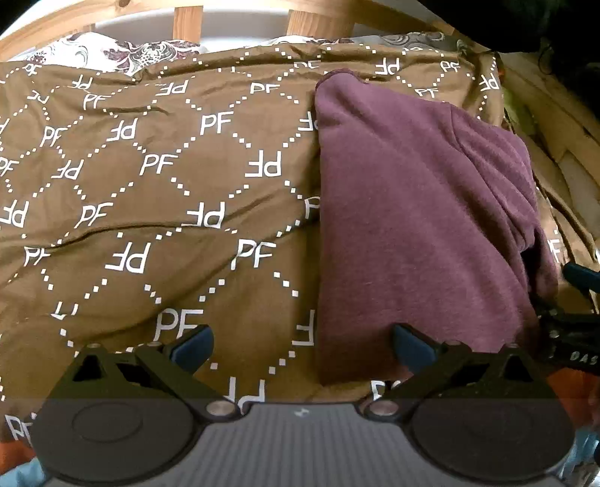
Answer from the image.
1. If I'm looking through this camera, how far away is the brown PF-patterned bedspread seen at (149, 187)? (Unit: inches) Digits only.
7.9
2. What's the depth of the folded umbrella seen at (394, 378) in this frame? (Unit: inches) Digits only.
not in frame
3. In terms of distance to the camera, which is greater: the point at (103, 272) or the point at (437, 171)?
point at (437, 171)
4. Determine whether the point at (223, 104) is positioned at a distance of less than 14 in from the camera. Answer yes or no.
yes
